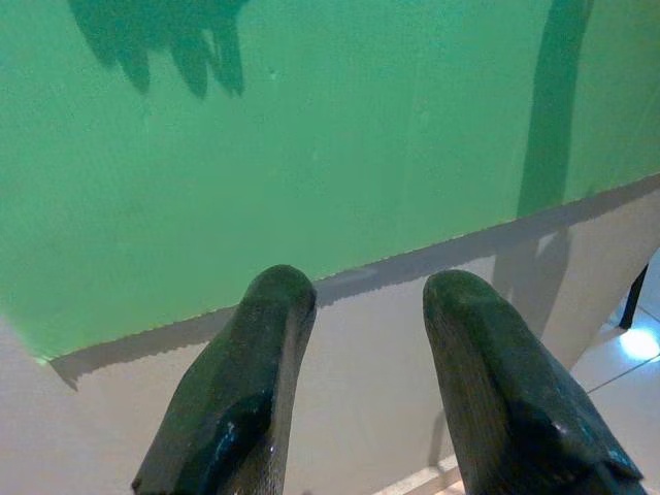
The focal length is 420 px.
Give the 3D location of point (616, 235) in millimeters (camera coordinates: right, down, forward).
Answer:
(319, -14, 468)

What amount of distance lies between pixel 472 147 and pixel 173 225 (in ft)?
0.60

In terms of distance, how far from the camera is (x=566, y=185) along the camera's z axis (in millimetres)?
334

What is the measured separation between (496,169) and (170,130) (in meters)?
0.21

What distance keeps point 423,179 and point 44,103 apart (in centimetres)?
19.4

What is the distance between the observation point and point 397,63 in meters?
0.20

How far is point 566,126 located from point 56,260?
0.32 metres

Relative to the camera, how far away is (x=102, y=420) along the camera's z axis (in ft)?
0.92

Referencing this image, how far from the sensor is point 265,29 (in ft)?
0.55

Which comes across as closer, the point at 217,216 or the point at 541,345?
the point at 541,345

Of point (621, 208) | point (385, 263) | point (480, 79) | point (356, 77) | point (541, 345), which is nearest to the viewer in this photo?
point (541, 345)

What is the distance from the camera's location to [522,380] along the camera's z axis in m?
0.06

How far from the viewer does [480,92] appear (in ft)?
0.77

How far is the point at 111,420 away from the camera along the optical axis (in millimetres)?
285

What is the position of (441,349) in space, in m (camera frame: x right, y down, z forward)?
(0.023, 0.022, 0.090)

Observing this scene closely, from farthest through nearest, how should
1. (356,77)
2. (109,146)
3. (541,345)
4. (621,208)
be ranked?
(621,208) > (356,77) > (109,146) > (541,345)

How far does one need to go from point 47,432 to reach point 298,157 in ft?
0.79

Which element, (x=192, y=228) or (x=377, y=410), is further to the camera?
(x=377, y=410)

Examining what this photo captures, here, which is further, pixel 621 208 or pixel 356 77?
pixel 621 208

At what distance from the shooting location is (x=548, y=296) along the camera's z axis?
1.610ft

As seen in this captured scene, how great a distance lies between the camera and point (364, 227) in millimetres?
263

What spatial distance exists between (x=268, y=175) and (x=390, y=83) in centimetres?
7.6

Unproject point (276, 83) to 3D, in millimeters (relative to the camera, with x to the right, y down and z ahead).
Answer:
(-25, -72, 182)
